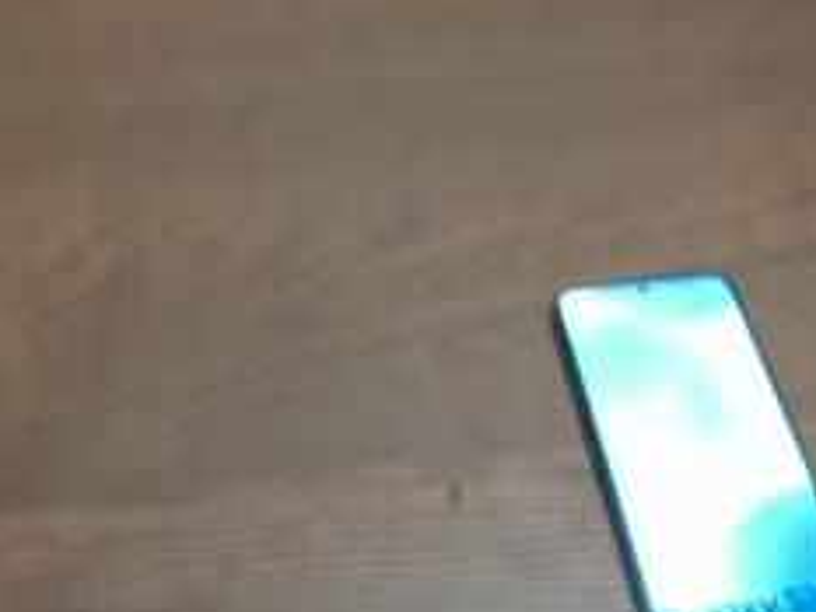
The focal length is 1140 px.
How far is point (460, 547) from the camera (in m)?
0.400
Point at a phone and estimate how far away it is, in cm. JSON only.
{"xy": [747, 585], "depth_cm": 38.8}
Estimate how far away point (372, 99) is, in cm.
53.6
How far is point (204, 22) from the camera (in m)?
0.565
